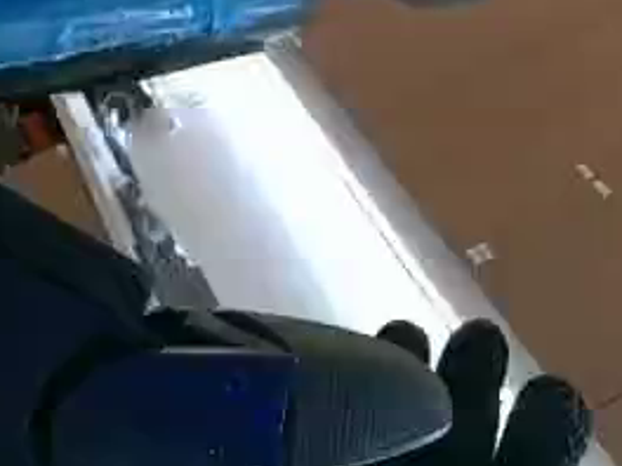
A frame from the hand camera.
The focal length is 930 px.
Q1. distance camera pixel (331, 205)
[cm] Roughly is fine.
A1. 268

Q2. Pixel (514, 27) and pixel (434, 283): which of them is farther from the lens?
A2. pixel (514, 27)

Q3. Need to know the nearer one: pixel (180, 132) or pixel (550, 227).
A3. pixel (550, 227)

